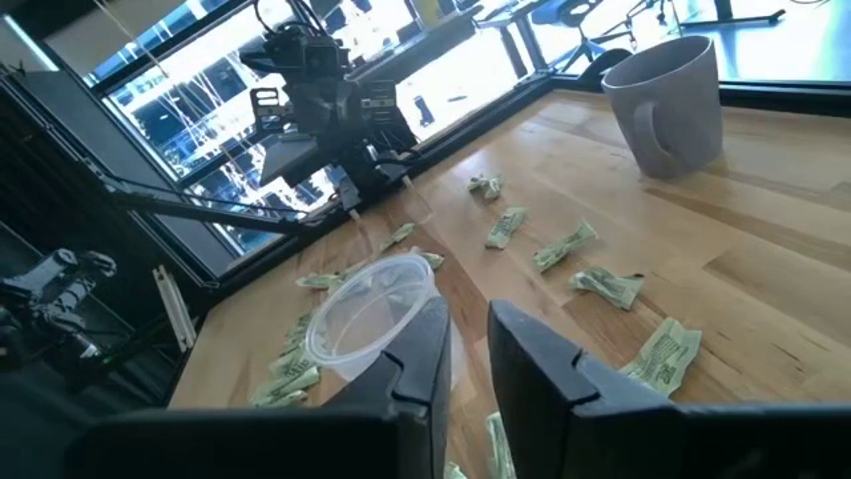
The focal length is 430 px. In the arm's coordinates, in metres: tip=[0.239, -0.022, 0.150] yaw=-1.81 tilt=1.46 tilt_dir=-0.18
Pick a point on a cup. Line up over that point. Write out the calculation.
Cup: at (660, 85)
Spot straight below the gripper: below the picture
Offset right in the picture ≈ 0.155 m
Offset up in the picture ≈ 0.266 m
Picture right, in the arm's axes = (cos(yaw), sin(yaw)) = (cos(-1.81), sin(-1.81)) = (-0.237, -0.972)
Picture up, in the arm's axes = (-sin(yaw), cos(yaw)) = (0.972, -0.237)
Move = offset right × picture right + offset up × picture up = 0.155 × (-0.237, -0.972) + 0.266 × (0.972, -0.237) = (0.222, -0.214) m
New position = tip + move = (0.239, -0.022) + (0.222, -0.214) = (0.461, -0.236) m
Distance to move = √(0.222² + (-0.214)²) = 0.308 m
Lined up before moving (within 0.02 m)? 0.308 ≥ 0.02, so no
